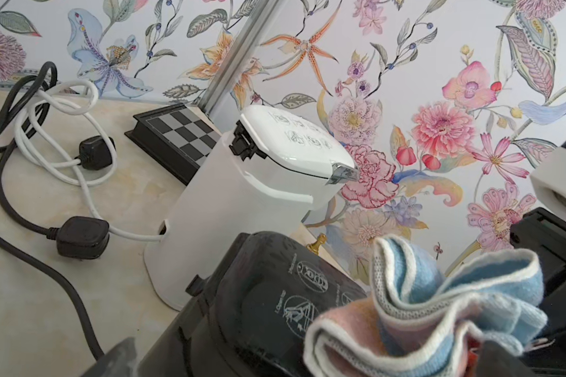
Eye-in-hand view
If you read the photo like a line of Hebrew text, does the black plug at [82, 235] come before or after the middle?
after
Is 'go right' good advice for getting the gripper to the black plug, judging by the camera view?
no
